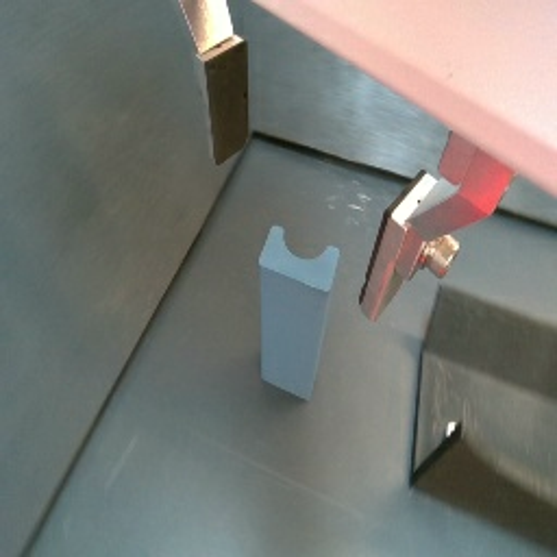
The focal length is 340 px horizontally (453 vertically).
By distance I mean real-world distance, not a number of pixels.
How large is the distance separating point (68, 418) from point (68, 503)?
0.04 m

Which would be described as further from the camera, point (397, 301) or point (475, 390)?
point (397, 301)

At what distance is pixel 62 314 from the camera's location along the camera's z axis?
0.739ft

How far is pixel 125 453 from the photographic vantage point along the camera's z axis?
0.752ft

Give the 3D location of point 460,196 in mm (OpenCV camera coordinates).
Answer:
(51, -17, 91)

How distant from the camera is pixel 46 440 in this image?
0.690 feet

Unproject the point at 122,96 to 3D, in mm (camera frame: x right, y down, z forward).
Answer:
(-122, -113, 277)

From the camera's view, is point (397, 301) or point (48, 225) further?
point (397, 301)

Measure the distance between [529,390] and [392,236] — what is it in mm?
211

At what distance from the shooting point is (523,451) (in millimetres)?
226

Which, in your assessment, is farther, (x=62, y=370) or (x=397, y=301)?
(x=397, y=301)

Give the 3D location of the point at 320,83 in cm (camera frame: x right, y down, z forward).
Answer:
(5.2, -15.8, 36.3)

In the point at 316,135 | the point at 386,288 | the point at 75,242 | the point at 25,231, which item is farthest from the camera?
the point at 316,135

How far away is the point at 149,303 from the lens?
10.63 inches

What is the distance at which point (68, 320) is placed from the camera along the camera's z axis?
0.23 meters

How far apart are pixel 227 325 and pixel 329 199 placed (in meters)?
0.15

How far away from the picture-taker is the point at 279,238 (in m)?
0.18

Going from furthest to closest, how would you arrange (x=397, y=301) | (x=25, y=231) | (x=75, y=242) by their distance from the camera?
(x=397, y=301) → (x=75, y=242) → (x=25, y=231)

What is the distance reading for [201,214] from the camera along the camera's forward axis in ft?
1.04

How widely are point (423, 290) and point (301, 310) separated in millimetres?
159

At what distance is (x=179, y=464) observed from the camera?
0.23 m

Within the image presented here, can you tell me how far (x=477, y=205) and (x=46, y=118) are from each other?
0.27 m
